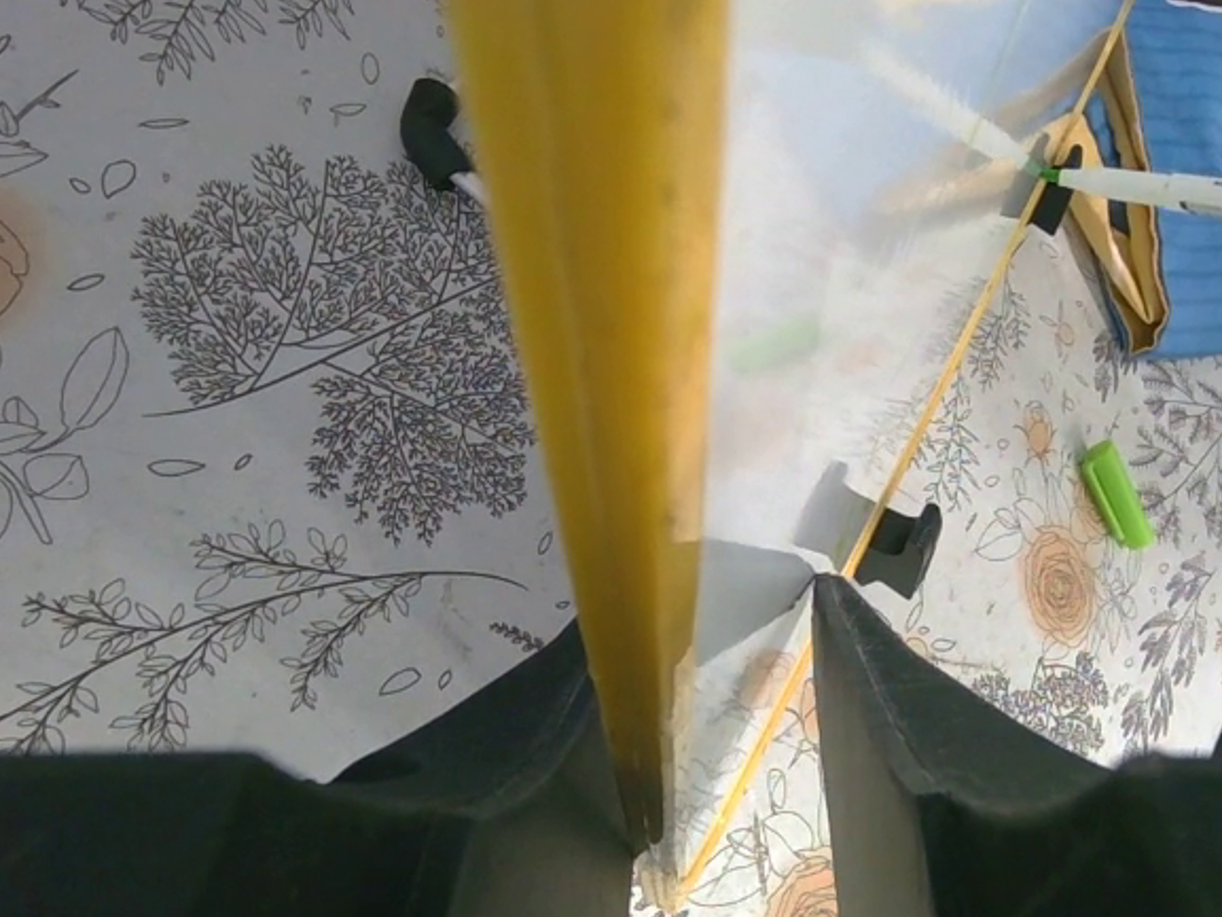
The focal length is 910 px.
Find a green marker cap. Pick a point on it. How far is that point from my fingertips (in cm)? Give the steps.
Where the fingertips would meet: pixel (736, 587), depth ≈ 14.9 cm
Green marker cap: pixel (1104, 466), depth ≈ 33.5 cm
Forward = object depth - fingertip depth = 33.5 - 14.9 = 18.6 cm
Right of the fingertips ≈ 13.3 cm
Down from the fingertips ≈ -2.1 cm
Distance = √(forward² + right² + down²) = √(18.6² + 13.3² + (-2.1)²) = 23.0 cm
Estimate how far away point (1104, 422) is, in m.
0.35
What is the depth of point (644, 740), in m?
0.10
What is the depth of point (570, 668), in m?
0.10
